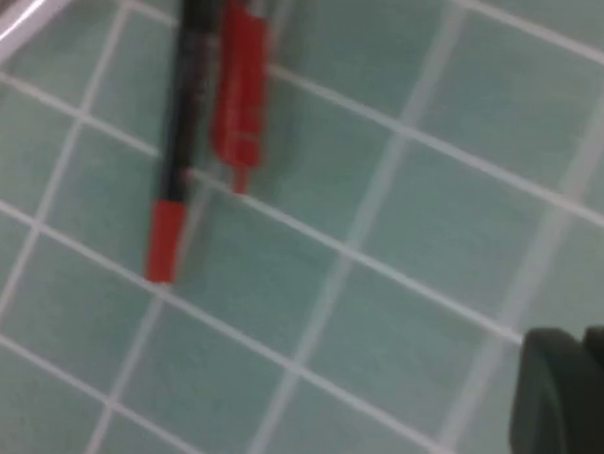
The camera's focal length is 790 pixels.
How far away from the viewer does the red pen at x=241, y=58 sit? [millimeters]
248 millimetres.
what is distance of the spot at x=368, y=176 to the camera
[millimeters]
246 millimetres.
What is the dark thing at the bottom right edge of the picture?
It looks like the tips of your own gripper's fingers.
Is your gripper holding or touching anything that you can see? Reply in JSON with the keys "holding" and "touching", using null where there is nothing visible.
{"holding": null, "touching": null}
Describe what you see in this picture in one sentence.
A blurry view of a green surface with a grid of pale lines shows a red pen-like object and a black stick with a red end near the top left, part of something whitish in the top-left corner, and dark gripper fingertips at the bottom right.
